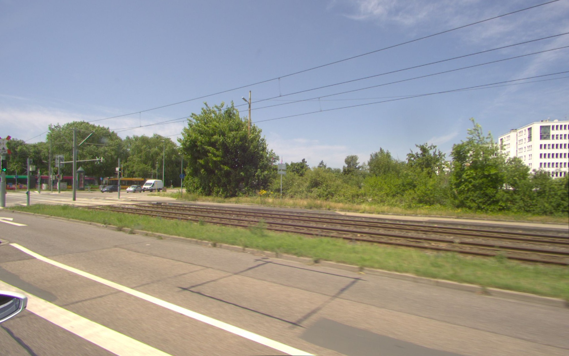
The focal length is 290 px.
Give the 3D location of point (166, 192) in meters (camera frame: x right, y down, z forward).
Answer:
(-16.34, 1.21, 40.16)

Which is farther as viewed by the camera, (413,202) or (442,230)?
(413,202)

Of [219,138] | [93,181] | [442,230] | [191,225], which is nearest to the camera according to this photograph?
[191,225]

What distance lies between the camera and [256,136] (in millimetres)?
30105

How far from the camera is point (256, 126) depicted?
109 ft

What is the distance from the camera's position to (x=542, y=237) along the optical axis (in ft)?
34.4

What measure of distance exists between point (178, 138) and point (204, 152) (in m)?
4.95

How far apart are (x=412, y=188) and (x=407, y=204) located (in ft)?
7.96

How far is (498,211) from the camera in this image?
17.5m

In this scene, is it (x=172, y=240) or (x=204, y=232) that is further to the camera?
(x=204, y=232)

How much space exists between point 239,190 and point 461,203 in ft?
65.7

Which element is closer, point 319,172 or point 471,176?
point 471,176

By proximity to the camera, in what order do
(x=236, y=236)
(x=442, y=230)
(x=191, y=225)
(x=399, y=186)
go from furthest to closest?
1. (x=399, y=186)
2. (x=442, y=230)
3. (x=191, y=225)
4. (x=236, y=236)

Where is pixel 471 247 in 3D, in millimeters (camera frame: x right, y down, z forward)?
(5613, 1854, 8760)

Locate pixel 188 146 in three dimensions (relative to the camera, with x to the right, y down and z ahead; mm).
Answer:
(-10664, -3886, 32275)

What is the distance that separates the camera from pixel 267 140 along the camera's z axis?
3263 centimetres

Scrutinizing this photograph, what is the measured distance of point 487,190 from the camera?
17.9 metres

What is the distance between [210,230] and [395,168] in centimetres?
1983

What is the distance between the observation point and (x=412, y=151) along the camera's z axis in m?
38.4

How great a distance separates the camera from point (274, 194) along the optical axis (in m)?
27.8

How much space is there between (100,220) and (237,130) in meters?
19.9

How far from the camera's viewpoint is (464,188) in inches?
731

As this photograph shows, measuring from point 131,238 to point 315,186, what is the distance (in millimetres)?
19178
